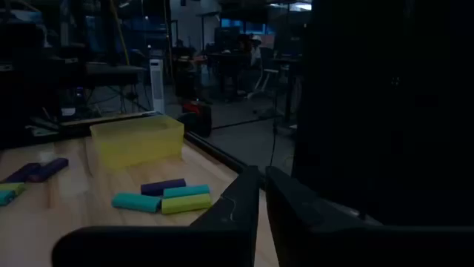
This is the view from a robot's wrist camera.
> Which way to the purple block at pixel 152,189 from the tool tip, left or right?
left
> What is the remaining forward travel for the fingers to reach the purple block at pixel 152,189?
approx. 25.1 centimetres
> Self-check: in my camera frame, up or down to aim at the purple block at pixel 152,189?
down
